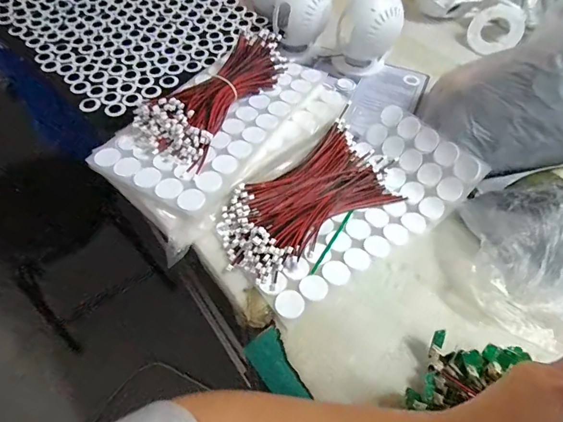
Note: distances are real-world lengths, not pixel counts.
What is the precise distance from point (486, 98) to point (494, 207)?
13.7 centimetres

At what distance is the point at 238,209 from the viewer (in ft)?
1.43

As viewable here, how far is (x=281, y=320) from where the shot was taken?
14.76 inches

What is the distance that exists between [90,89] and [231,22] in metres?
0.27

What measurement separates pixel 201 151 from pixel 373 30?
1.091ft

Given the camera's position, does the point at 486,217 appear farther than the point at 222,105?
No

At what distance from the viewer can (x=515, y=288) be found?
351 mm

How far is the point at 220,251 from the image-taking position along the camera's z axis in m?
0.42

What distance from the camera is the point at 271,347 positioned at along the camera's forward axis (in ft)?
1.19

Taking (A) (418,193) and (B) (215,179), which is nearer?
(B) (215,179)

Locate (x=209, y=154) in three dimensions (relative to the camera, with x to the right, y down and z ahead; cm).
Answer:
(-8.5, -6.6, 43.3)

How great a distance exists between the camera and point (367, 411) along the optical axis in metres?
0.27

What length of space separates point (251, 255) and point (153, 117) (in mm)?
200

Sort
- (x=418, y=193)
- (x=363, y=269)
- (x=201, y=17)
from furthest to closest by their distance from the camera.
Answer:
(x=201, y=17), (x=418, y=193), (x=363, y=269)

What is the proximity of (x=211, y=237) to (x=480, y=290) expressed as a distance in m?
0.30

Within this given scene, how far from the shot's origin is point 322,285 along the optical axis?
0.39 meters

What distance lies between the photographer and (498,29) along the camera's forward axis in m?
0.75

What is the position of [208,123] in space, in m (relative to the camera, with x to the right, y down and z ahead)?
(-0.088, -0.105, 0.442)

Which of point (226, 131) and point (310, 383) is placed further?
point (226, 131)

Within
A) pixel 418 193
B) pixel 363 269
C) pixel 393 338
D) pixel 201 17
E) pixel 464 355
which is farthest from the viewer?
pixel 201 17

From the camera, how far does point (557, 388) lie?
19.4 cm

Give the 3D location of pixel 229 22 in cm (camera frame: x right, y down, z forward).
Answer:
(-9.3, -33.7, 65.9)

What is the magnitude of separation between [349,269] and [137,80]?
43.2 cm
